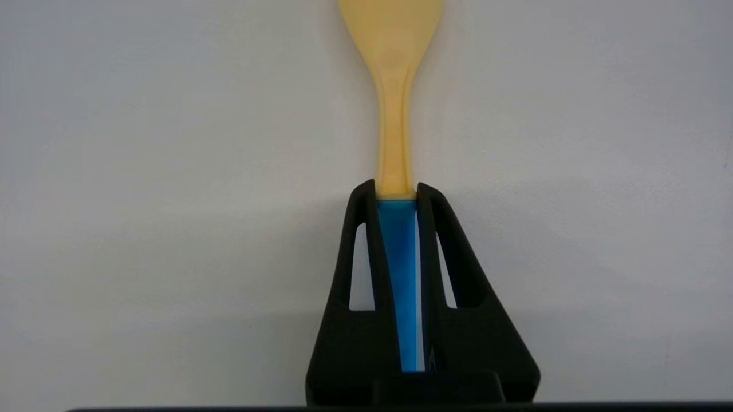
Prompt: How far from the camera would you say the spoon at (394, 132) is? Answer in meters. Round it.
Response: around 0.13 meters

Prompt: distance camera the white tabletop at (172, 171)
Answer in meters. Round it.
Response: around 0.15 meters

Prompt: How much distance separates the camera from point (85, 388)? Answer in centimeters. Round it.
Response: around 15 centimeters

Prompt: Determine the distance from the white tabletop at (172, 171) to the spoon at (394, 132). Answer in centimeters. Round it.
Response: around 9 centimeters

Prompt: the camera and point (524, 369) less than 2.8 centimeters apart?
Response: no

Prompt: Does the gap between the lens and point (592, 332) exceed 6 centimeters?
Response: yes

